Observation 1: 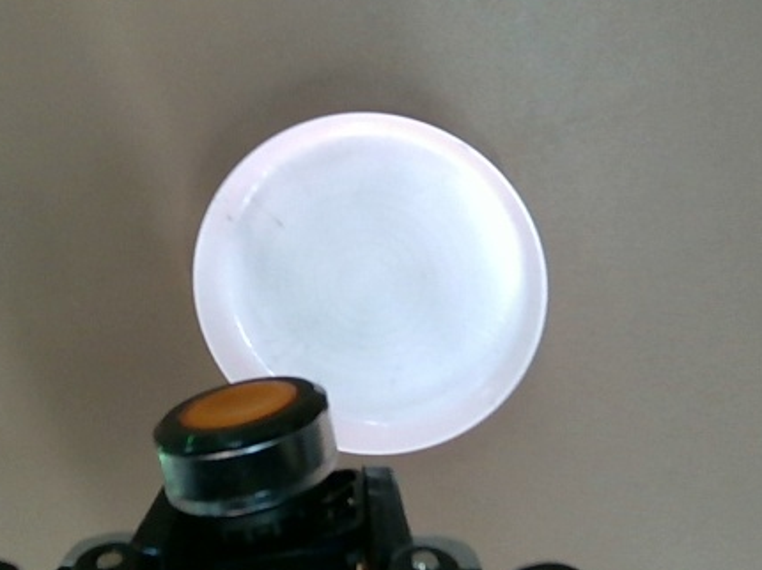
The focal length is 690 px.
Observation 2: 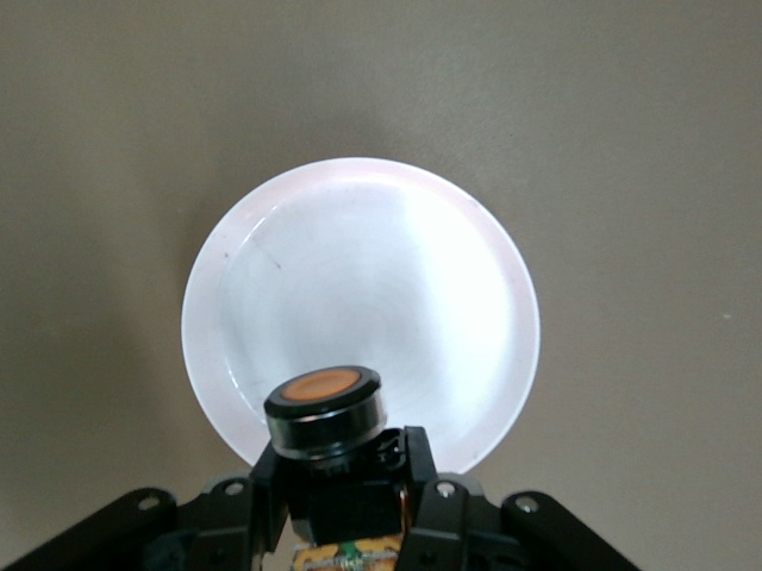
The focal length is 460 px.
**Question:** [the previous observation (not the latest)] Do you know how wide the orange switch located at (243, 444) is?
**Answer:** approx. 3.4 centimeters

